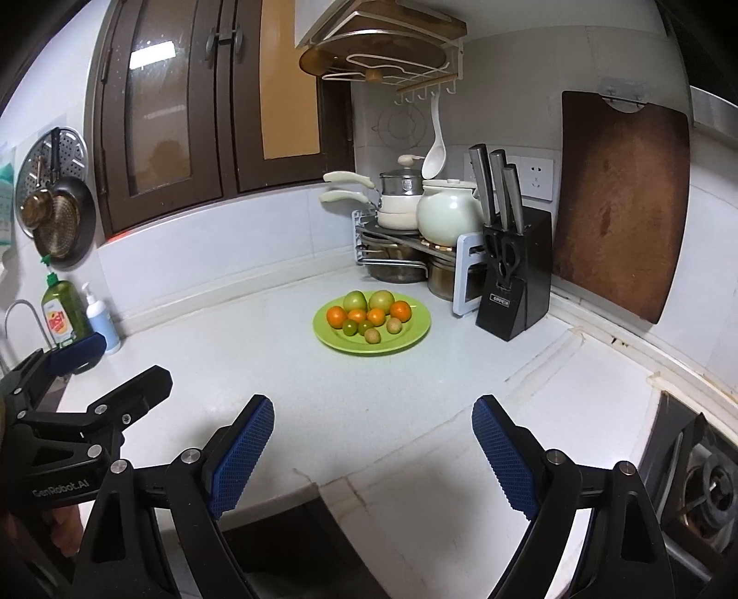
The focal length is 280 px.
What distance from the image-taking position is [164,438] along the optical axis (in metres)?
0.299

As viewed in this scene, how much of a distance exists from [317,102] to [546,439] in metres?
0.954

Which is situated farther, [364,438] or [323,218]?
[323,218]

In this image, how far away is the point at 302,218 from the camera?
718mm

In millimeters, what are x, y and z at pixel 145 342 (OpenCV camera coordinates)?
(-547, 62, 517)

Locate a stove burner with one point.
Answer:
(701, 479)

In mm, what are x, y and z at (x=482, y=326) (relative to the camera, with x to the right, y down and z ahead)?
(209, 21, 518)

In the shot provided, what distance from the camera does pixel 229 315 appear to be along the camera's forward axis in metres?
0.610

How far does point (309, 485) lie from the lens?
0.266m

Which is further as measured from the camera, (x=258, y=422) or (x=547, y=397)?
(x=547, y=397)

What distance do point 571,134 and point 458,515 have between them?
0.622 meters

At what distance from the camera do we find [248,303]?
0.661 metres

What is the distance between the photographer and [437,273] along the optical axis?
61.7 cm

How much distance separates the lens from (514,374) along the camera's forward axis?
402 millimetres

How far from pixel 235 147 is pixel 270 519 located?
79.9cm

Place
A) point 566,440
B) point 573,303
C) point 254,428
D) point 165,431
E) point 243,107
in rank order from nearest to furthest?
point 254,428
point 566,440
point 165,431
point 573,303
point 243,107

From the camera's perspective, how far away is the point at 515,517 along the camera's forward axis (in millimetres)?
210

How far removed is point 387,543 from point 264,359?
1.169 ft

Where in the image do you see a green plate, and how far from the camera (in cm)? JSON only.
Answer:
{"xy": [411, 339], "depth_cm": 47.0}
